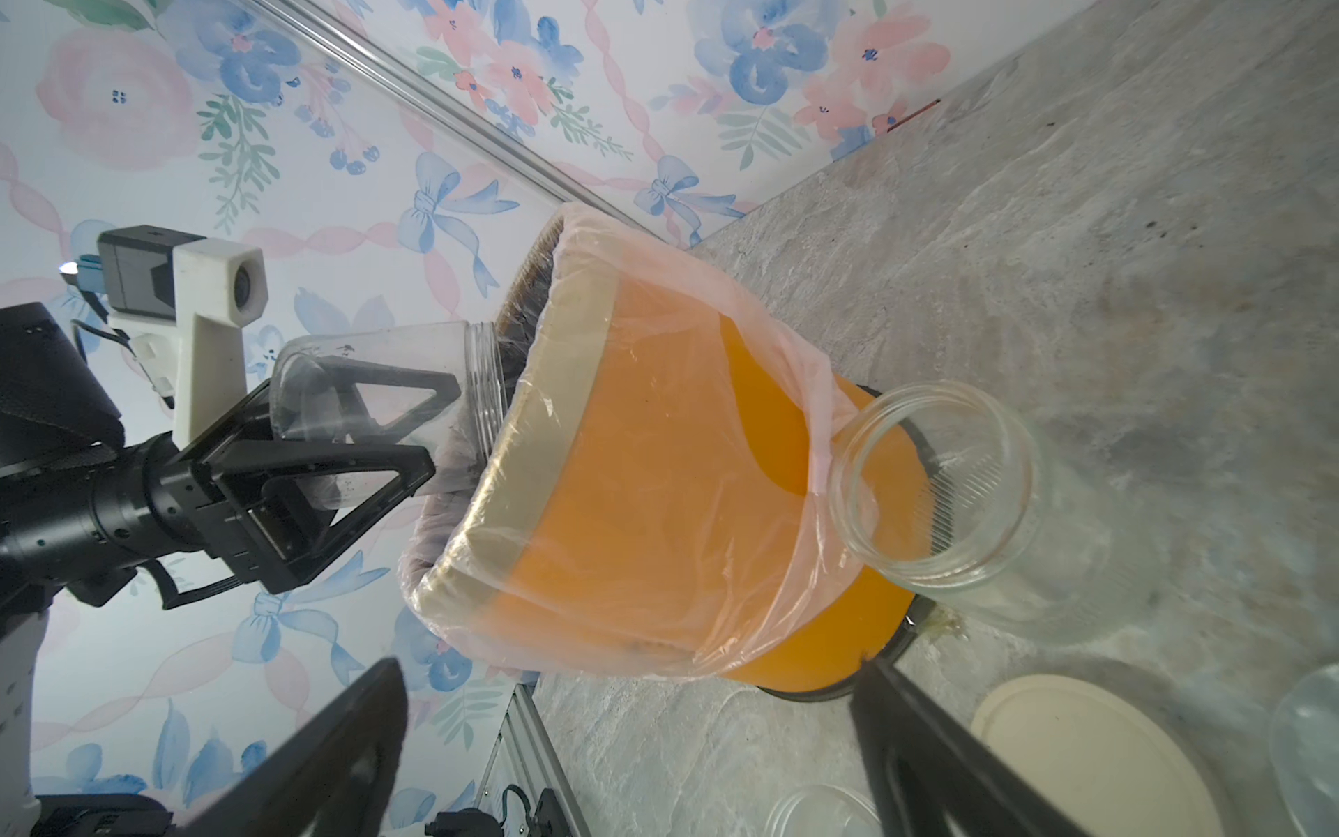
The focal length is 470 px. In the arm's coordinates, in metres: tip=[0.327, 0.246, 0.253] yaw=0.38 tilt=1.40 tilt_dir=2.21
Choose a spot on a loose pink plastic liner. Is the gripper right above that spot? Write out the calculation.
Loose pink plastic liner: pixel (762, 348)
Going straight down, the gripper lands at: (1122, 812)
Error right in the picture: about 0.004 m
Error up in the picture: about 0.153 m
Picture right, in the arm's axes = (cos(yaw), sin(yaw)) = (cos(0.38), sin(0.38)) = (0.929, 0.371)
Picture up, in the arm's axes = (-sin(yaw), cos(yaw)) = (-0.371, 0.929)
Move = error right * picture right + error up * picture up = 0.004 * (0.929, 0.371) + 0.153 * (-0.371, 0.929) = (-0.053, 0.144) m
Goal = tip + move = (0.327, 0.246) + (-0.053, 0.144) = (0.274, 0.390) m
Distance to move = sqrt((-0.053)^2 + 0.144^2) = 0.153 m
Lined up (within 0.02 m)? 0.153 >= 0.02, so no
